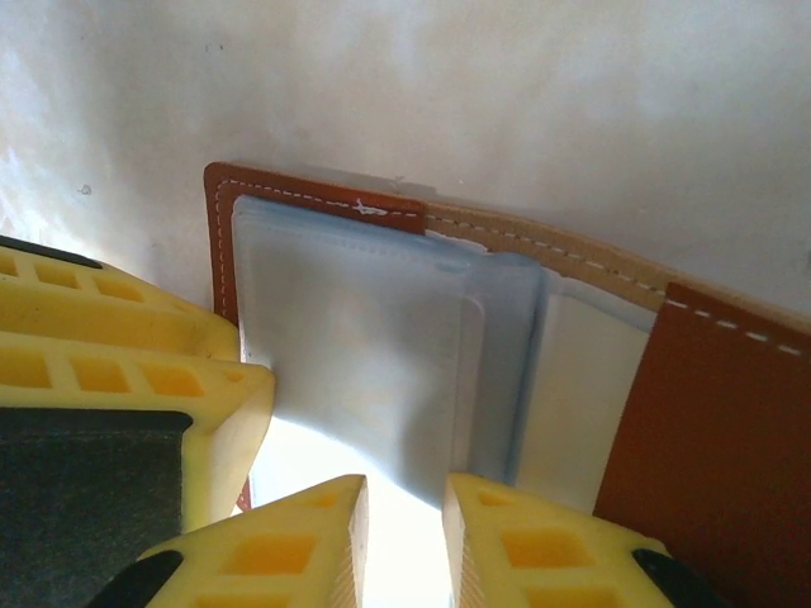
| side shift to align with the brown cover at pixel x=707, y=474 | Right: 3.9 cm. |
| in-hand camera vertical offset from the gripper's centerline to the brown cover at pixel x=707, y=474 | Up: 2.5 cm. |
